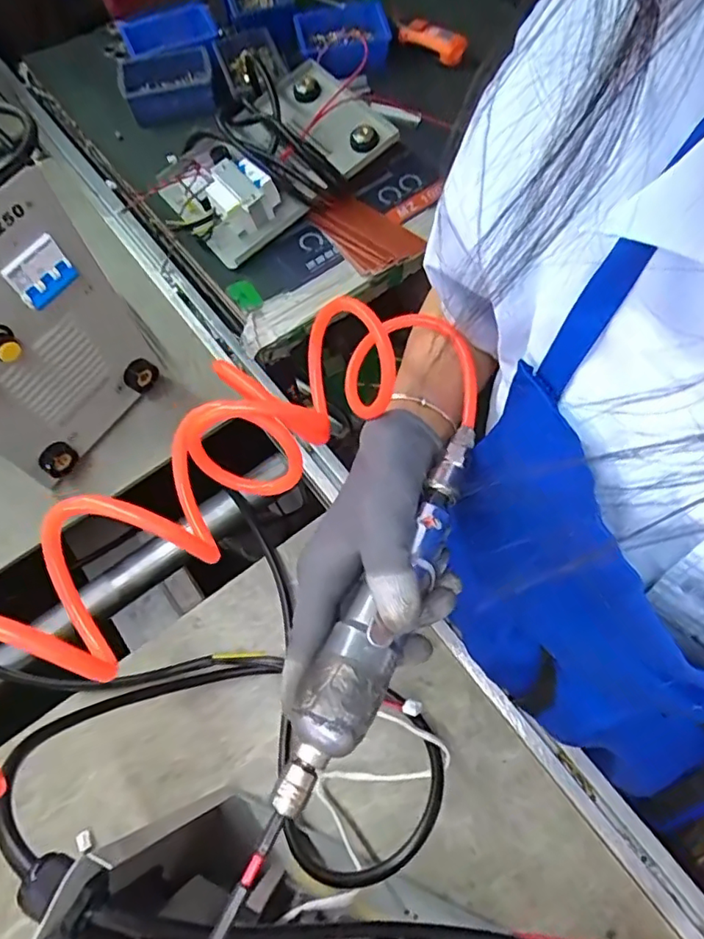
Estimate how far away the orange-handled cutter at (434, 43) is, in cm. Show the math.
Edge pixels: (397, 24), (464, 55)
Real size across the view ~ 12.0 cm
Apparent size = sqrt((464 - 397)**2 + (55 - 24)**2) = 74 px
Focal length ~ 570 px
Depth = focal length * real size / apparent size = 570 * 12.0 / 74 = 92.4 cm
